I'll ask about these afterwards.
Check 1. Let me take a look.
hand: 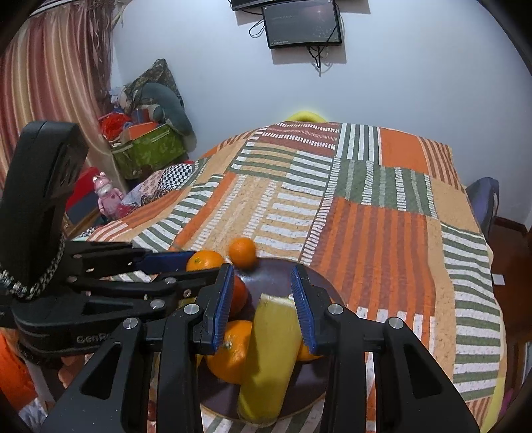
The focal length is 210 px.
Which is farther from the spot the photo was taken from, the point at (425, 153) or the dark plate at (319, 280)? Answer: the point at (425, 153)
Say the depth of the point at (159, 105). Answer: 46.5 inches
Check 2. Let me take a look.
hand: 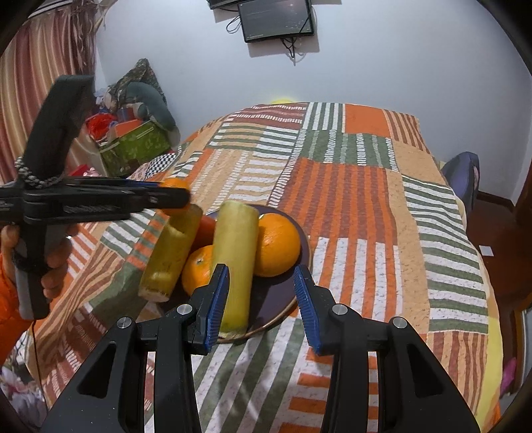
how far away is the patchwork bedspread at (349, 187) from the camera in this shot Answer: 12.2 inches
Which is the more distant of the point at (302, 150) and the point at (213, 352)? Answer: the point at (302, 150)
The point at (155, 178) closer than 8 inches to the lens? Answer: no
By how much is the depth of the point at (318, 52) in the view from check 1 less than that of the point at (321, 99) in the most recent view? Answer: 9.5 inches
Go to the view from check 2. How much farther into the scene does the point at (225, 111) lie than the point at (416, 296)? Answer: 43.4 inches
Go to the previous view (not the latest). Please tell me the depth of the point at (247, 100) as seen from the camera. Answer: 44.8 inches
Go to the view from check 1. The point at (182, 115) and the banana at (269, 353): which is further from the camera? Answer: the point at (182, 115)
